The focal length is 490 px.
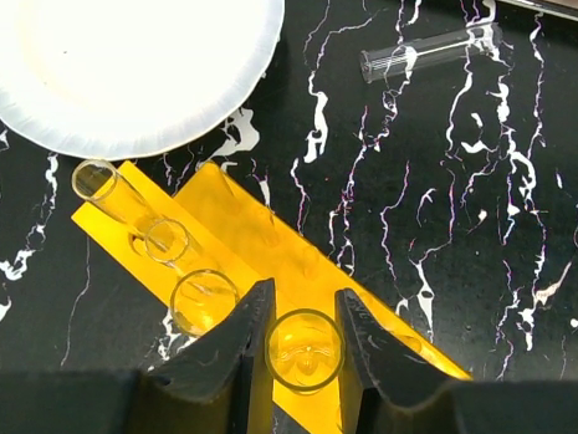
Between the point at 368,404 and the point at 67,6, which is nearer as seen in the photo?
the point at 368,404

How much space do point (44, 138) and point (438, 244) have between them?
253 millimetres

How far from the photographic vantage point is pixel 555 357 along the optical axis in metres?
0.294

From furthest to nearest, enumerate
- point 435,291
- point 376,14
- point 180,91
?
point 376,14, point 180,91, point 435,291

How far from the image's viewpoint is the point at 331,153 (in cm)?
33.0

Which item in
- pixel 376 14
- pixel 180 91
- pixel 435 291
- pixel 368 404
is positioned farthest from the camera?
pixel 376 14

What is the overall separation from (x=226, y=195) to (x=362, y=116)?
109 millimetres

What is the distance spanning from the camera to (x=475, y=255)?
12.23 inches

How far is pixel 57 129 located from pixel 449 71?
260mm

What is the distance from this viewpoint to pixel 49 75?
1.073ft

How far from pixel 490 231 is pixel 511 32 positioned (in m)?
0.149

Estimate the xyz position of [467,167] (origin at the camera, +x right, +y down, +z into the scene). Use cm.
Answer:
(12.2, -3.4, 32.4)

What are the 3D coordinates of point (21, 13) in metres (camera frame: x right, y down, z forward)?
(-0.175, -0.134, 0.331)

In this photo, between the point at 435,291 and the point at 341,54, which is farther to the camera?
the point at 341,54

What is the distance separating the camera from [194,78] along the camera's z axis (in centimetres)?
32.9

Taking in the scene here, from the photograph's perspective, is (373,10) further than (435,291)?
Yes

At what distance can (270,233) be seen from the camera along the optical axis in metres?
0.304

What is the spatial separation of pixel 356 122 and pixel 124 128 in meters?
0.150

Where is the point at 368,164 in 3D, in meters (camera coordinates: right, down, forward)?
(0.054, -0.035, 0.328)

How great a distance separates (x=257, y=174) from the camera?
1.082 ft

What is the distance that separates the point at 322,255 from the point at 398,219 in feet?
0.190

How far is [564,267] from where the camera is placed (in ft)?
1.003

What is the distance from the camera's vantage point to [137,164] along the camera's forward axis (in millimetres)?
334
